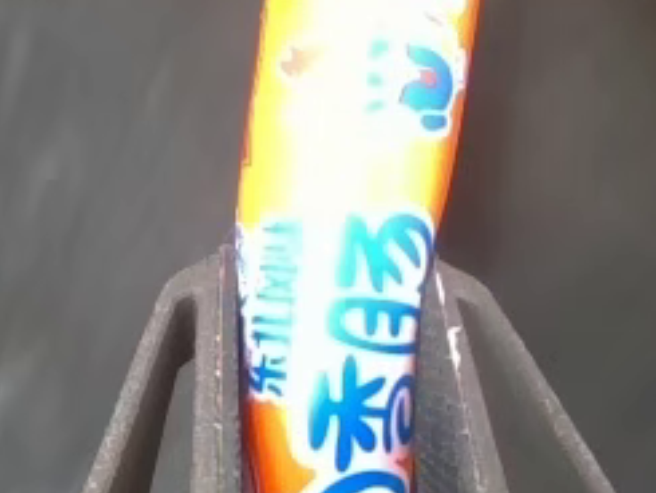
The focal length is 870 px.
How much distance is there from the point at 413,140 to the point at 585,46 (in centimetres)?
10.3

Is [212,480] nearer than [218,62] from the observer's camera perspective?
Yes

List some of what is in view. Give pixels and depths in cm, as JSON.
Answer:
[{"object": "long orange wrapped sausage", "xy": [357, 346], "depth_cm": 11.4}]

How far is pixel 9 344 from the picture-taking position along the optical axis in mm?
173

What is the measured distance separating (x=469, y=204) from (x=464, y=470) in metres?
0.104

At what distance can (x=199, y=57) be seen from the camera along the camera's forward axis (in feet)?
0.623

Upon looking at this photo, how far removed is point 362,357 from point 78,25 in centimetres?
11.2

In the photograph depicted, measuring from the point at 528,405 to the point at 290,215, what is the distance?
39 millimetres

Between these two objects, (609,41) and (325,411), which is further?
(609,41)

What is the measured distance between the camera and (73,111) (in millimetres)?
184

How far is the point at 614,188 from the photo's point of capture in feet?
0.654

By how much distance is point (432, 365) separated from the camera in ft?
0.371

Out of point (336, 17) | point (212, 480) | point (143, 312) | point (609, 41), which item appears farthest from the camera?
point (609, 41)

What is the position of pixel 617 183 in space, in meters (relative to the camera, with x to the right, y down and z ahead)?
(0.063, -0.013, 0.200)

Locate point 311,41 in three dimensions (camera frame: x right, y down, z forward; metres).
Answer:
(-0.002, -0.027, 0.117)

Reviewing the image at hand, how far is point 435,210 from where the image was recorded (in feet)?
0.397

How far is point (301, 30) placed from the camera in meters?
0.118

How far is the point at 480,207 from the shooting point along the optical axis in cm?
19.4
